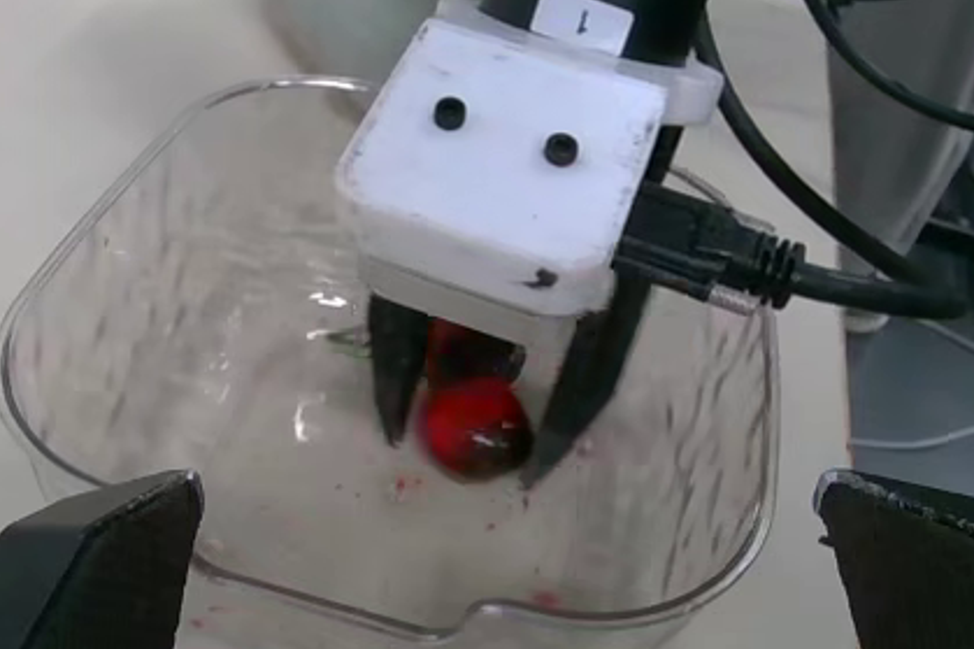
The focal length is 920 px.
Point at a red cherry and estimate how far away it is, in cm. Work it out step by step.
Location: (470, 422)
Opposite edges: (426, 448), (522, 412)
Span in the image = sqrt((522 - 426)**2 + (448 - 412)**2) = 103 px
Physical span ~ 3.0 cm
Depth = focal length * physical span / span in the image = 920 * 3.0 / 103 = 26.8 cm
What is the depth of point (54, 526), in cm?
7.7
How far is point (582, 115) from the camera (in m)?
0.15
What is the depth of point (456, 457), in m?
0.26
